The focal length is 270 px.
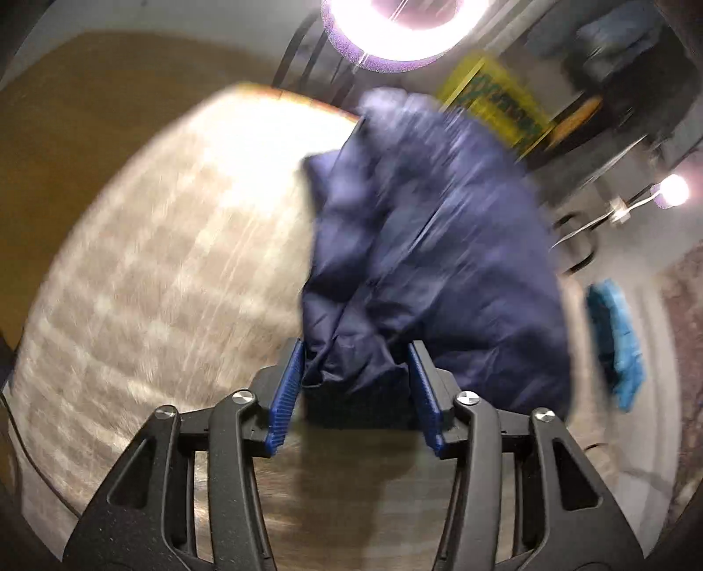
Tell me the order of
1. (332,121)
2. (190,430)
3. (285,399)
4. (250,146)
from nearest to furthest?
(190,430) < (285,399) < (250,146) < (332,121)

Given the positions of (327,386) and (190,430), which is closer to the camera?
(190,430)

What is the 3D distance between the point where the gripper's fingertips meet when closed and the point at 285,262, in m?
0.085

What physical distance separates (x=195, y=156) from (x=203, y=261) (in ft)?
0.363

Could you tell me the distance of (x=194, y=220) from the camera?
0.539 ft

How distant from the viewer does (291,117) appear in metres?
0.264

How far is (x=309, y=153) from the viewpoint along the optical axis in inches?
9.51

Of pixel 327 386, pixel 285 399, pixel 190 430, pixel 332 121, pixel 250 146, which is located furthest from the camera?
pixel 332 121

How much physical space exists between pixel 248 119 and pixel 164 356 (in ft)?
0.798

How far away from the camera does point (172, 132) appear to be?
19.0cm

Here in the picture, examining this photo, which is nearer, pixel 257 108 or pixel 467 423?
pixel 467 423

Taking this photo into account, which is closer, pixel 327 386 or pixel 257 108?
pixel 327 386

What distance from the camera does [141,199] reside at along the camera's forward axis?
0.505 feet

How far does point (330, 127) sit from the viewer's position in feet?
0.937

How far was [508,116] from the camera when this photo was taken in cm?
61.8

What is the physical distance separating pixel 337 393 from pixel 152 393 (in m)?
0.104

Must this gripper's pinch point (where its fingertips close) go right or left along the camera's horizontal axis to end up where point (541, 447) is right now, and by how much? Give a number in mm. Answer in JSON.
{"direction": "right", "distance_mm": 53}

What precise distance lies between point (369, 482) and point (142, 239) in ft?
0.725

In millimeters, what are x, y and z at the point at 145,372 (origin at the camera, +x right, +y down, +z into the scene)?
(-116, 52, 112)

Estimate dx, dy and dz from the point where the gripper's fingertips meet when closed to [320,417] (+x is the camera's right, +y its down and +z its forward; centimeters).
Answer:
(-1.7, 4.0, 0.1)

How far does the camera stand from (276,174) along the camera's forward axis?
0.214 metres

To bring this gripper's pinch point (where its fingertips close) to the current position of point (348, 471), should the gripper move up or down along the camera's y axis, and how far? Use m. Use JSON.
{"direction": "down", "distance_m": 0.083}

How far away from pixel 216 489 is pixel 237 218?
0.570ft

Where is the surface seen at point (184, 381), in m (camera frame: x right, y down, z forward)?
(-0.092, 0.056, 0.119)

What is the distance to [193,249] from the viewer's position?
15.5 centimetres

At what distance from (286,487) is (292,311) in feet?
0.364

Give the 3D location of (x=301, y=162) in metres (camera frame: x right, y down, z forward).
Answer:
(-0.048, -0.110, 0.235)
